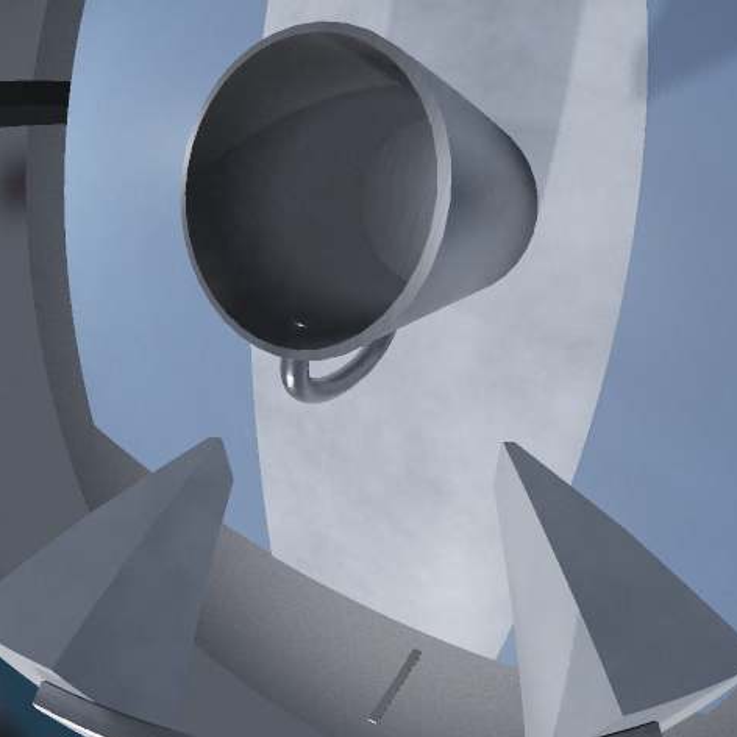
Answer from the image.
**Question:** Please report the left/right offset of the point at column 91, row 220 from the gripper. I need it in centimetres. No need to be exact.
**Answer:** left 32

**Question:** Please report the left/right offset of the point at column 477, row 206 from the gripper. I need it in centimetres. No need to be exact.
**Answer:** right 3

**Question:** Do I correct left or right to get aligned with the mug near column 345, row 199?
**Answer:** left

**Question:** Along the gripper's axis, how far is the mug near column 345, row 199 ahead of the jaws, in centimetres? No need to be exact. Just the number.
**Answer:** 12

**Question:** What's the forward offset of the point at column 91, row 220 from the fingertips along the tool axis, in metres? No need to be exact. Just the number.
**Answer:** 0.30

